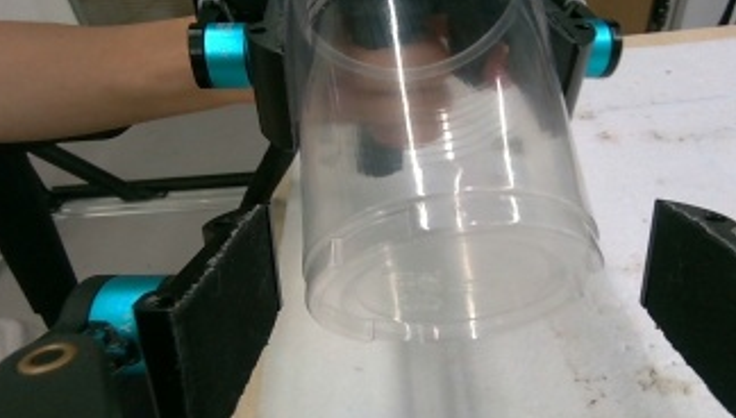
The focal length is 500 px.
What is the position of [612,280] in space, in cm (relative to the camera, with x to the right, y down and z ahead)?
(13.0, 3.8, 25.2)

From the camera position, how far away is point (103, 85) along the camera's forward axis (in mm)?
329

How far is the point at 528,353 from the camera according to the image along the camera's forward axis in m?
0.223

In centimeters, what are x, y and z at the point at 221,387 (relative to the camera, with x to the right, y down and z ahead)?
(-2.2, 2.7, 7.7)

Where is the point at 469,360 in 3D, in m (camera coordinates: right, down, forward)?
(0.047, 0.070, 0.225)

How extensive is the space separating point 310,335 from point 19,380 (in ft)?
0.644

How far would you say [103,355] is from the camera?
0.062 m

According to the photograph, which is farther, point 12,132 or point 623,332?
point 12,132

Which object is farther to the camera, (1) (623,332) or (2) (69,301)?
(1) (623,332)

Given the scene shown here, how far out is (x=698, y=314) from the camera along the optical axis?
80mm

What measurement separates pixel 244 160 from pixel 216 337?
1.459 metres

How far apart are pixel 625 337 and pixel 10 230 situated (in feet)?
1.699

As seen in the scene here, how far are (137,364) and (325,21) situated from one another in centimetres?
7.7

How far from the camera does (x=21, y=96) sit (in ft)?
1.106

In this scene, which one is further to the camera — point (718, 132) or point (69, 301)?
point (718, 132)

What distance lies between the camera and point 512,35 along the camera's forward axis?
0.103m

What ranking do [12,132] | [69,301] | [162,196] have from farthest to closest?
[162,196]
[12,132]
[69,301]

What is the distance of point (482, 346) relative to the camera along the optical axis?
0.754 feet

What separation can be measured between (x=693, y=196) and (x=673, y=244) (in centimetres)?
26.0

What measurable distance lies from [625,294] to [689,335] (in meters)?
0.178

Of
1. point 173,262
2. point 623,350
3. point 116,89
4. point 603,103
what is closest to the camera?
point 623,350

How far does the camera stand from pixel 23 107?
0.342 m

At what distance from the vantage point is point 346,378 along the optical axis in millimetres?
226
